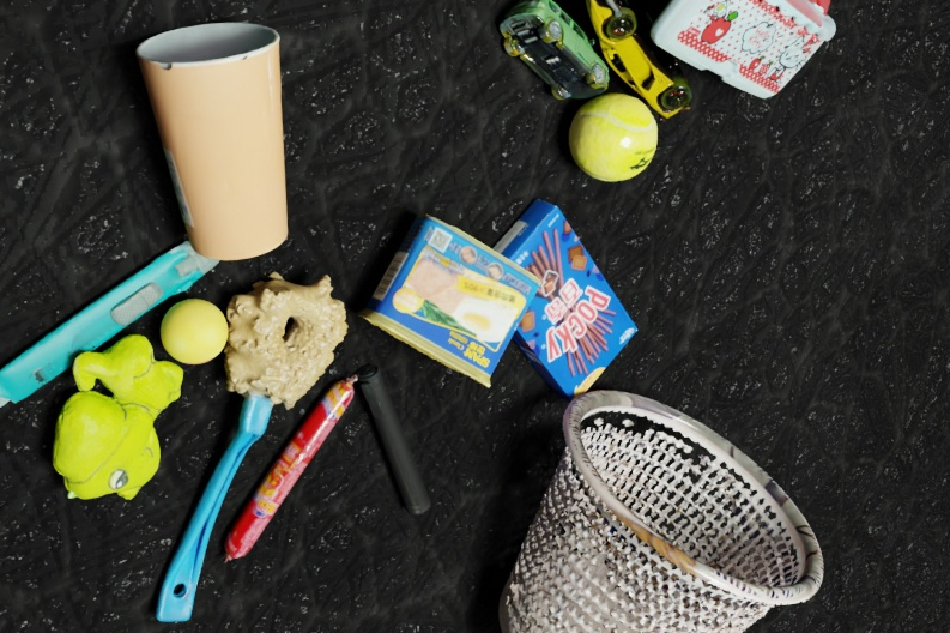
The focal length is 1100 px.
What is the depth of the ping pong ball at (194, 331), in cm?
67.2
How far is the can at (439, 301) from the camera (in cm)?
76.1
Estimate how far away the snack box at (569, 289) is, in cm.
86.1
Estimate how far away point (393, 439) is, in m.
0.80
